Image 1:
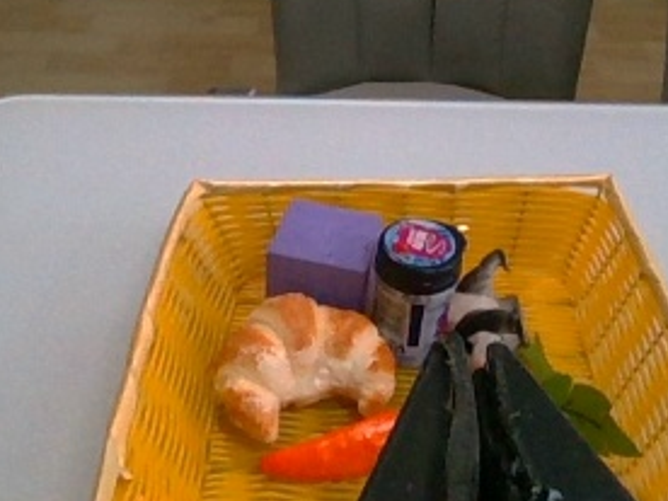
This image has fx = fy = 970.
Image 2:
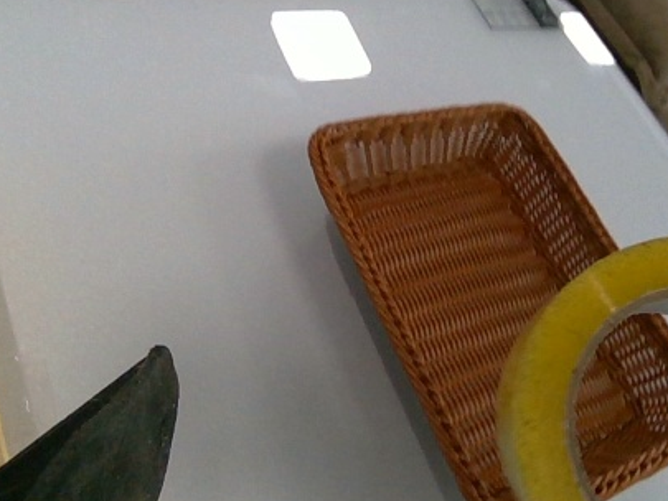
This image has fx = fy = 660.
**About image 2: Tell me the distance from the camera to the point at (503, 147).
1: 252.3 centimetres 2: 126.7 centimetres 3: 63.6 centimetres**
3

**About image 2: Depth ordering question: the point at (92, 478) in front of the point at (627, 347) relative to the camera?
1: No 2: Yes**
2

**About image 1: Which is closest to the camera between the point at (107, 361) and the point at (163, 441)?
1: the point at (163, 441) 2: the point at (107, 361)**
1

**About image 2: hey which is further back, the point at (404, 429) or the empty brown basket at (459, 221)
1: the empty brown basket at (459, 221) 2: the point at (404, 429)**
1

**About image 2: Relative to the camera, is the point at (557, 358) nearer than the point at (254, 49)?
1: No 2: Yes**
2

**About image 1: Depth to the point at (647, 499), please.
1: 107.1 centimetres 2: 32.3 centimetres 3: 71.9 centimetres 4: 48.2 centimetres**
4

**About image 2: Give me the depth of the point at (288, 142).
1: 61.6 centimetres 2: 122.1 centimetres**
1

